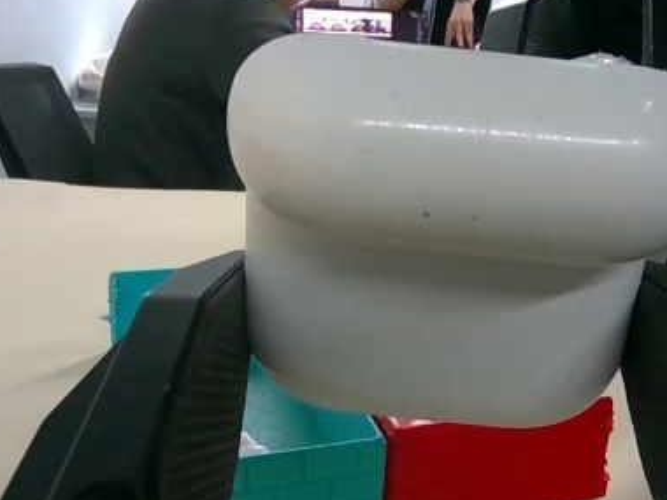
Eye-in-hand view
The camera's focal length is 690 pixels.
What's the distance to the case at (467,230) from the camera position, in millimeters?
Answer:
75
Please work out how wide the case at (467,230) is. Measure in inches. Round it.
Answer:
2
